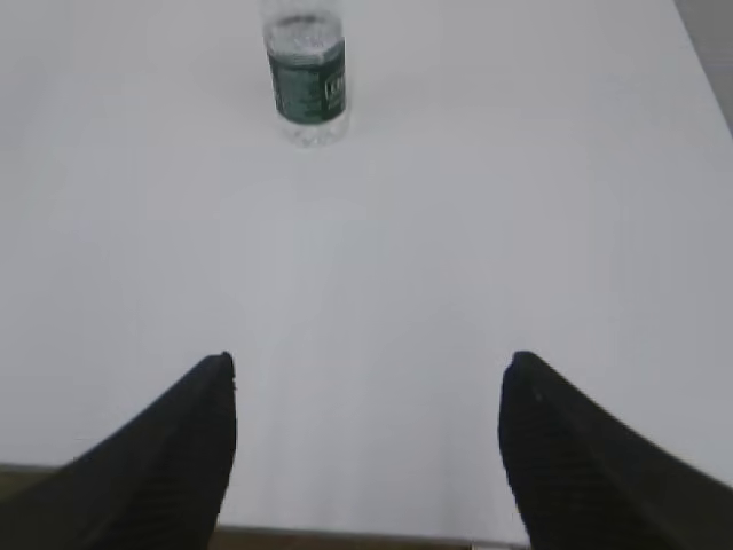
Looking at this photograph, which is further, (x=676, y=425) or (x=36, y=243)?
(x=36, y=243)

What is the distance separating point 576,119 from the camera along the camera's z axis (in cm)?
49.9

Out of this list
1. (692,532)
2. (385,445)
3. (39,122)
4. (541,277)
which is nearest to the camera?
(692,532)

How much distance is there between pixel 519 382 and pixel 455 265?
0.305 meters

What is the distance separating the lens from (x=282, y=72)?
1.397ft

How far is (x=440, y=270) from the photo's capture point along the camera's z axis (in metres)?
0.407

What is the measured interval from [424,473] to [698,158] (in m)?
0.350

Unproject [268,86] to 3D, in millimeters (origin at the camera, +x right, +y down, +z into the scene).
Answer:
(-93, -156, 523)

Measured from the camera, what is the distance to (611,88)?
1.713ft

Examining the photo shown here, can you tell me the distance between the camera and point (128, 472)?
74 mm

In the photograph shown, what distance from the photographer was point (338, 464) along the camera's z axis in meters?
0.327

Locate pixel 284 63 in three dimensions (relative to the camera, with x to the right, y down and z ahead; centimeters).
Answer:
(-6.3, -14.1, 41.8)

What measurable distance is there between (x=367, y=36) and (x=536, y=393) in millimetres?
527

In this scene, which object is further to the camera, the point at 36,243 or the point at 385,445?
the point at 36,243

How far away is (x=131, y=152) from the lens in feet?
1.551

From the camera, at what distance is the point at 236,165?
0.467 m

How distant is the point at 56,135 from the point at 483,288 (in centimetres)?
37.8
